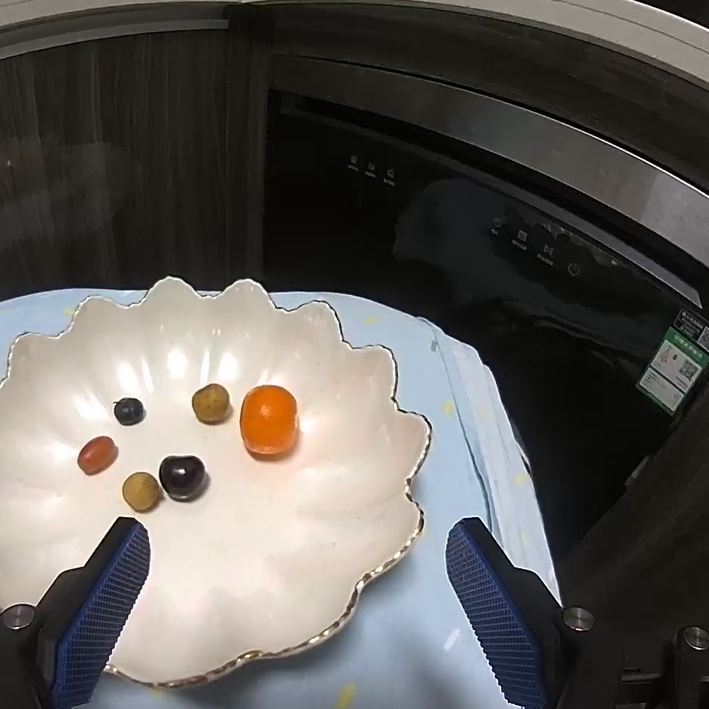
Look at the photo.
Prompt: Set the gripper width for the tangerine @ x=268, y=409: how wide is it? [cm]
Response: Around 3.5 centimetres

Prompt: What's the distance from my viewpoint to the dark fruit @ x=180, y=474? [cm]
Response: Around 26.8 centimetres

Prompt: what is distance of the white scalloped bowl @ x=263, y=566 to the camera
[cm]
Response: Around 24.8 centimetres

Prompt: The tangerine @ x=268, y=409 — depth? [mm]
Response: Around 282 millimetres

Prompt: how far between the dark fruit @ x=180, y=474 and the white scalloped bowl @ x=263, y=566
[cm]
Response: Around 7.3 centimetres

